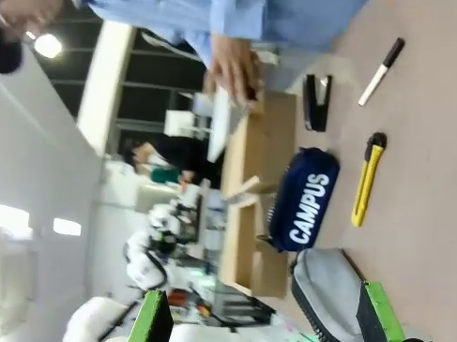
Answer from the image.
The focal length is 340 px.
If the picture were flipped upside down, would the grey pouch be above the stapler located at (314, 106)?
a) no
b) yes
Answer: b
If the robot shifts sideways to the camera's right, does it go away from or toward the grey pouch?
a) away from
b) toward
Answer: b
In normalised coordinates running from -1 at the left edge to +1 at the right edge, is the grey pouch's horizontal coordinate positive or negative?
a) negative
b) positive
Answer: b
